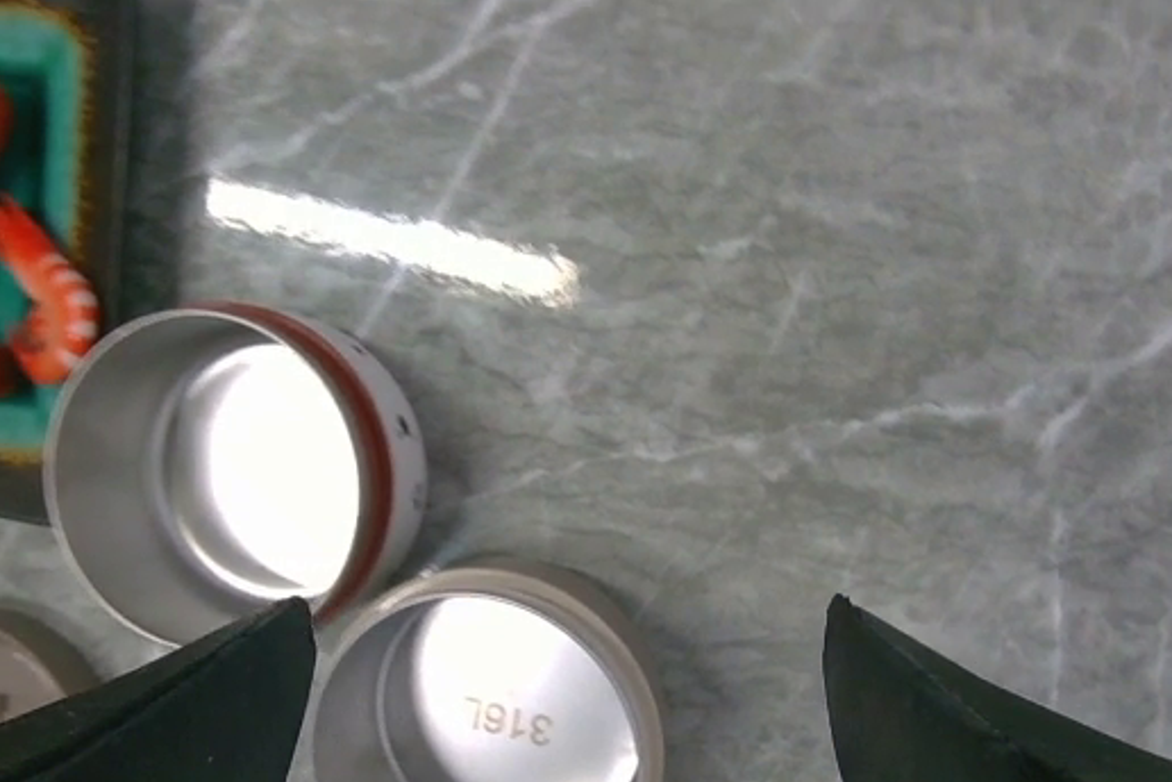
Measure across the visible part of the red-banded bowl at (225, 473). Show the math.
Physical size ≈ 12.3 cm
Edge pixels: (43, 499), (420, 438)
Size in the image = √((420 − 43)² + (499 − 438)²) = 382 px
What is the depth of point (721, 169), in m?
0.298
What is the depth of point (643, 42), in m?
0.297
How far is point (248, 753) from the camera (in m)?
0.123
